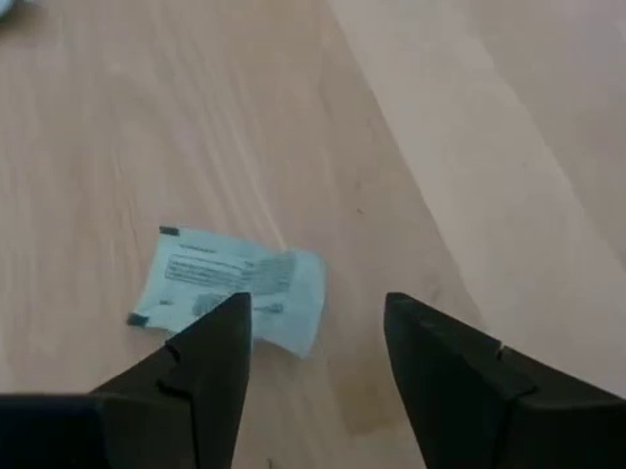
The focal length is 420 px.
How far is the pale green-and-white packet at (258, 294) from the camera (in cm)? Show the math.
Physical size ≈ 5.6 cm
Edge pixels: (149, 274), (322, 307)
Size in pixels = √((322 - 149)² + (307 - 274)²) = 176 px
Depth = focal length · physical size / size in pixels = 420 · 5.6 / 176 = 13.4 cm
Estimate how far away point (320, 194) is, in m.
0.142
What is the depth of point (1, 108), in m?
0.165
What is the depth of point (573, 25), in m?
0.158
